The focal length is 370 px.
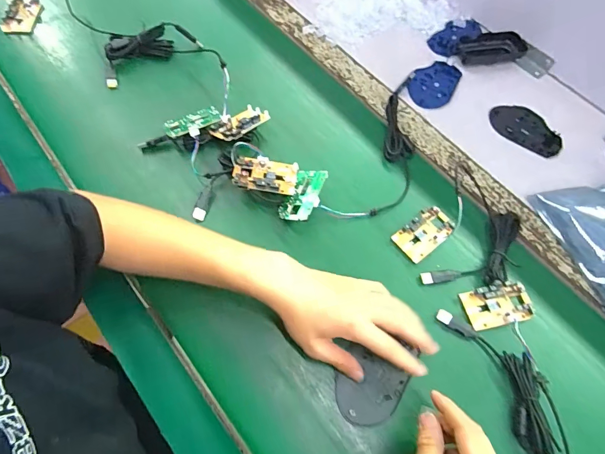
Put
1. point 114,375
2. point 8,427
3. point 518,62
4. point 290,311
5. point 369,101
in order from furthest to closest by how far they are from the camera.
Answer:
1. point 518,62
2. point 369,101
3. point 114,375
4. point 290,311
5. point 8,427

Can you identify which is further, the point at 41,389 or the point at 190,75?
the point at 190,75

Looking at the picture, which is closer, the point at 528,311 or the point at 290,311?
the point at 290,311

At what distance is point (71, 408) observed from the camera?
305 millimetres

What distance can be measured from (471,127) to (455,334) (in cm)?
31.7

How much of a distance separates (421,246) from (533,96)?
1.154 feet

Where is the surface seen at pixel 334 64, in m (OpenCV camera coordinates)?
(0.052, -0.265, 0.605)

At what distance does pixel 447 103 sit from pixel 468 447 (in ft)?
1.580

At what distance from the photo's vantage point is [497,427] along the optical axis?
1.289ft

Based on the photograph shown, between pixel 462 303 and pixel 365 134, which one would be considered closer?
pixel 462 303

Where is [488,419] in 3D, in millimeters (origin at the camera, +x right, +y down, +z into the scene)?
(200, 206, 399)

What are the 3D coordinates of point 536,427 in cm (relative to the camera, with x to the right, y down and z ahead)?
(23.8, 20.4, 37.8)

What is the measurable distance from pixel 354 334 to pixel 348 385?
3.04 inches

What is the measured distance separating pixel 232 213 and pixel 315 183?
0.381 ft

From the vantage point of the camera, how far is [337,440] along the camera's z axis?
0.379 metres

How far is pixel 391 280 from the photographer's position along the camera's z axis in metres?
0.457

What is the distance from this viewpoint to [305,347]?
36.9 centimetres

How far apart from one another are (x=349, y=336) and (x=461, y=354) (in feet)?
0.515

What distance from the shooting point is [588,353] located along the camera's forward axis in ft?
1.428

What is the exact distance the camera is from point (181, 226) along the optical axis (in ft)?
1.269

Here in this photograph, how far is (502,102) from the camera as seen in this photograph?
23.33 inches

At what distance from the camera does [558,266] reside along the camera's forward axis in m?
0.470

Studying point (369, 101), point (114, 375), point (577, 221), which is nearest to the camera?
point (114, 375)
